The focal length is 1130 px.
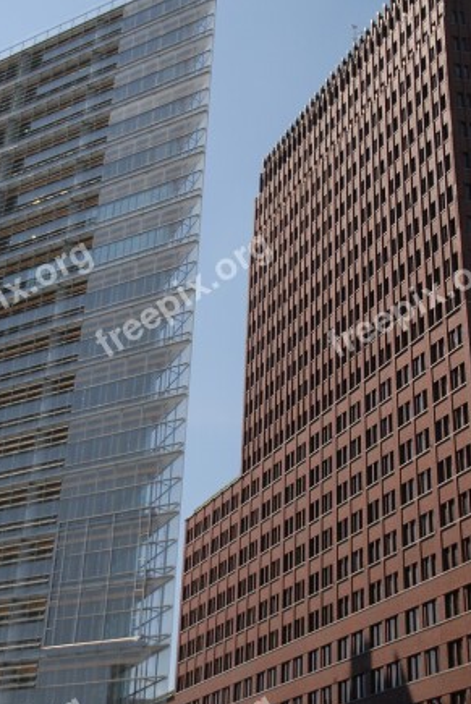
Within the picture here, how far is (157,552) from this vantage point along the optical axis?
58.5 metres

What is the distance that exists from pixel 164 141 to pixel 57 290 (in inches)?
461

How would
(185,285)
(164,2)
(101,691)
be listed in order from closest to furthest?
(101,691), (185,285), (164,2)

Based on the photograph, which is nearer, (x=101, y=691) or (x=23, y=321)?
(x=101, y=691)

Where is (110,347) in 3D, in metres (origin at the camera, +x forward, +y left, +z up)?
(65.52, 7.21, 0.28)

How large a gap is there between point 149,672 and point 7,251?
31.1 meters

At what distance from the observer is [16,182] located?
76379 millimetres

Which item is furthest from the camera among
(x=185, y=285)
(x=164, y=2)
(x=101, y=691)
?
(x=164, y=2)

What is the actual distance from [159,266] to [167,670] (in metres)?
23.9

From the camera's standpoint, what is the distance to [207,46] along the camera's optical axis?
74409 millimetres

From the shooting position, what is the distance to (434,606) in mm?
79856

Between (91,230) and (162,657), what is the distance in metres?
27.9

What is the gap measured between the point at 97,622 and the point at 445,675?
2915 centimetres

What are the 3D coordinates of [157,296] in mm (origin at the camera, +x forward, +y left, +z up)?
(65920, 4519, 3201)

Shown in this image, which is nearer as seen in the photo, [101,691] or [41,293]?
[101,691]

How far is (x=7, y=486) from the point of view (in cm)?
6397

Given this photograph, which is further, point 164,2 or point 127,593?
point 164,2

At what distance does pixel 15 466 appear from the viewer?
6460cm

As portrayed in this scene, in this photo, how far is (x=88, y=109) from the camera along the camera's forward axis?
76604 mm

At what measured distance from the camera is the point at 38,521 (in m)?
62.0

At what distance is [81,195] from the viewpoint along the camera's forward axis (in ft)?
239

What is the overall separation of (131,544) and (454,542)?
29.2 metres

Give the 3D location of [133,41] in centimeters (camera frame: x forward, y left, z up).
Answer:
(7801, 702, 2138)
